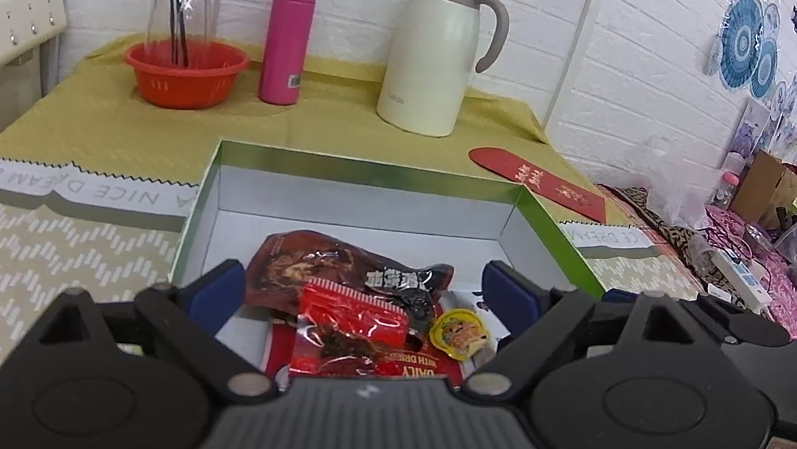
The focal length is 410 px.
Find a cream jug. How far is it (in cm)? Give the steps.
Pixel: (433, 54)
Edges: (395, 33), (486, 69)
Span in pixels = √((486 − 395)² + (69 − 33)²) = 98 px
Real span ≈ 14.8 cm
Distance from the camera = focal length × real span / span in pixels = 410 × 14.8 / 98 = 61.9 cm
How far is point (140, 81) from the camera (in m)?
0.476
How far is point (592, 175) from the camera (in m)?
0.913
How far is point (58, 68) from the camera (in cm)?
56.9
